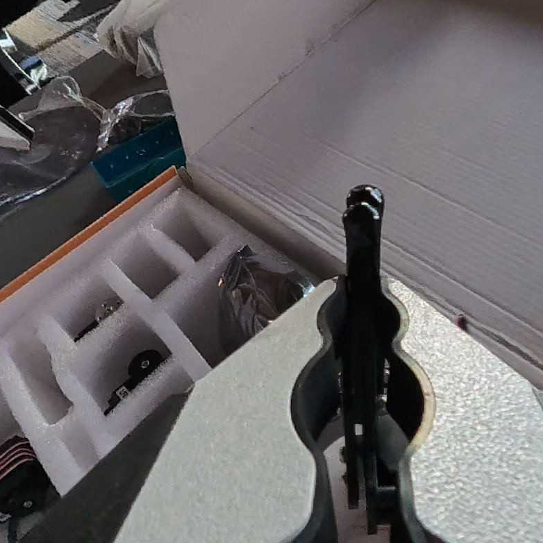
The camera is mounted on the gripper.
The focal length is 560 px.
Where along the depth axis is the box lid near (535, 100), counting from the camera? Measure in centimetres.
32.7 cm
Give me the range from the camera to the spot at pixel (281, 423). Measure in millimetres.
88 mm
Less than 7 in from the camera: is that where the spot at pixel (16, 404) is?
Nope
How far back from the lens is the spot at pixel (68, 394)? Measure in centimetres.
34.1 cm
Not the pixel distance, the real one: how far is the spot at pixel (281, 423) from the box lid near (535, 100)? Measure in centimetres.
31.4 cm
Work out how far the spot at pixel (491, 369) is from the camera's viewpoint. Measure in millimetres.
94 mm
